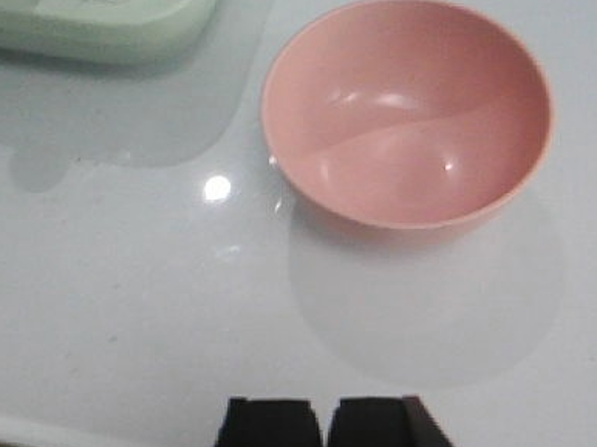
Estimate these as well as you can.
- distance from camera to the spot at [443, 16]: 39 centimeters
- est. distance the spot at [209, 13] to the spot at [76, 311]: 18 centimeters
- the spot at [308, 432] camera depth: 10 centimeters
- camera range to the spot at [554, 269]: 38 centimeters
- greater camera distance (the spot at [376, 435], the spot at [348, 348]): the spot at [348, 348]
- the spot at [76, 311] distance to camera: 37 centimeters
